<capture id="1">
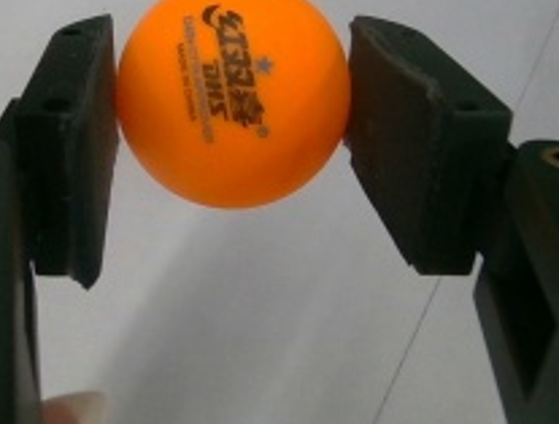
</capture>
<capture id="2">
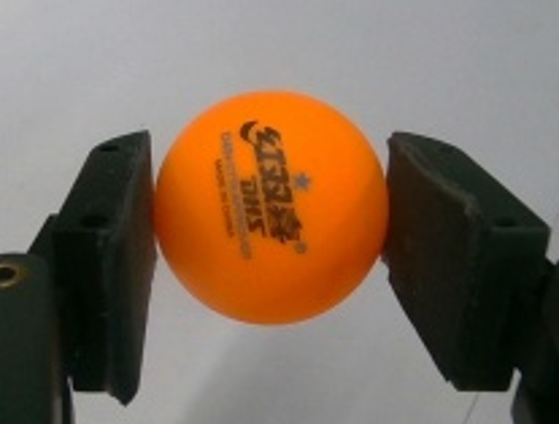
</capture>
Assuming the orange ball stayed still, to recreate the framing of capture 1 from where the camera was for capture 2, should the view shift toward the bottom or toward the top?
Toward the bottom.
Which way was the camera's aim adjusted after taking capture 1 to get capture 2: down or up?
Up.
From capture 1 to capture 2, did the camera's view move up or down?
Up.
